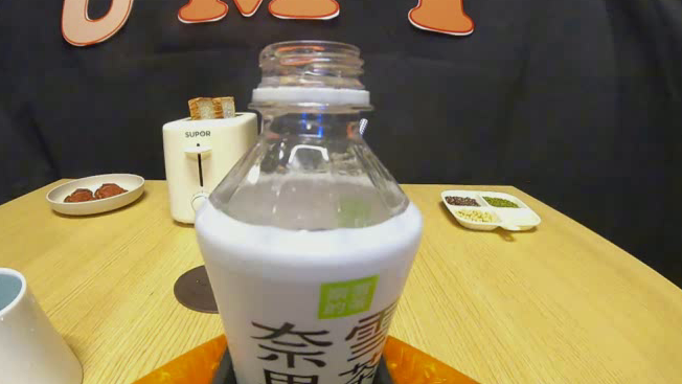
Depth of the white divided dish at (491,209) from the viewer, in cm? 50.4
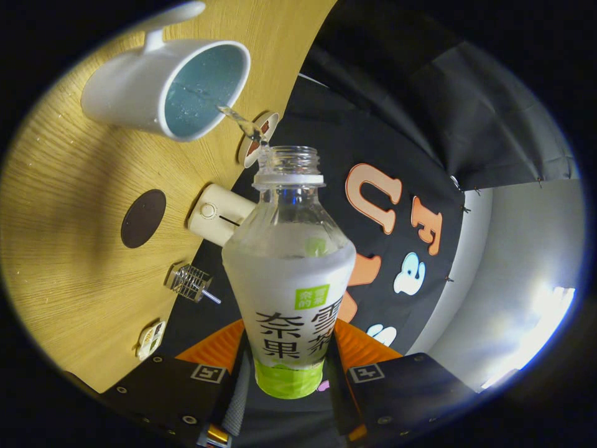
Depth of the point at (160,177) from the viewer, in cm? 21.3
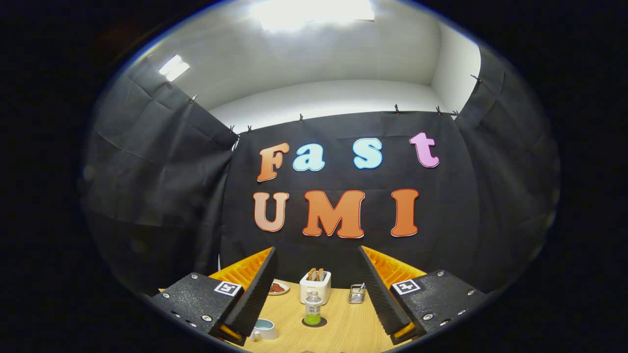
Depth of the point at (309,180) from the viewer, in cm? 100.7
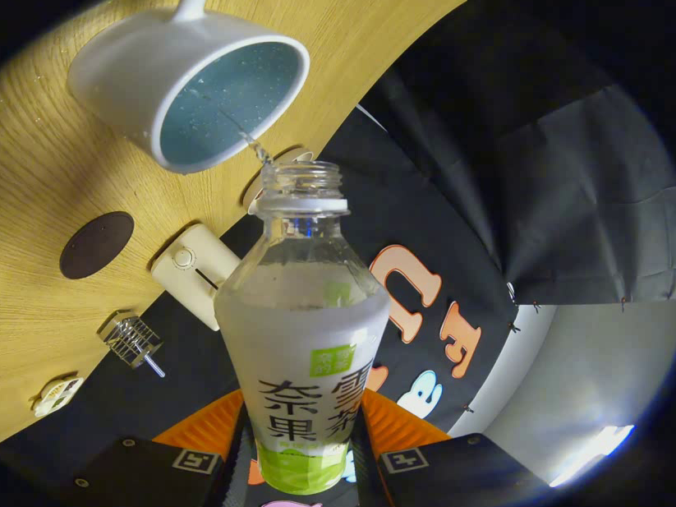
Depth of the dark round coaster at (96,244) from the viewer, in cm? 17.8
